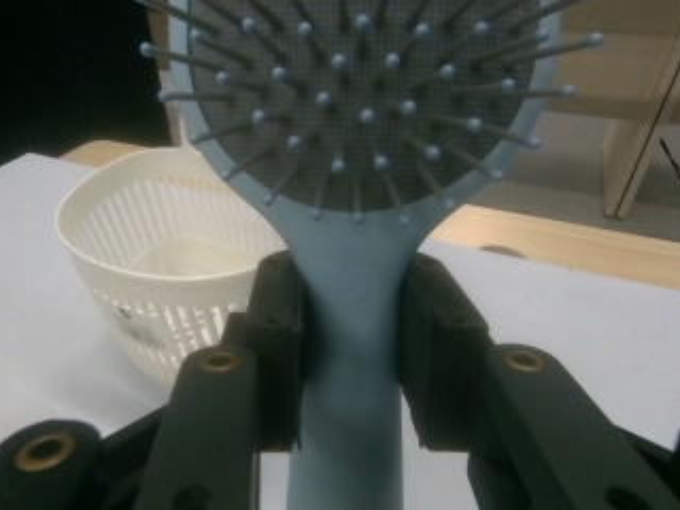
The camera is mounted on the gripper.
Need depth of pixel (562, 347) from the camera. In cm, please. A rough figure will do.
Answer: ~30 cm
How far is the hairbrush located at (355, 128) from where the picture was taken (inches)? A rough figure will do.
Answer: ~3 in
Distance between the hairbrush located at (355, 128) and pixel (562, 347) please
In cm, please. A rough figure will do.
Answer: ~27 cm
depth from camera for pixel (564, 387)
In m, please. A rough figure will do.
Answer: ~0.07 m
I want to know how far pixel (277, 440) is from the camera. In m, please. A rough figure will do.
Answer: ~0.08 m
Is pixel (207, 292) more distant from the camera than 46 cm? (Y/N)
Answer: N
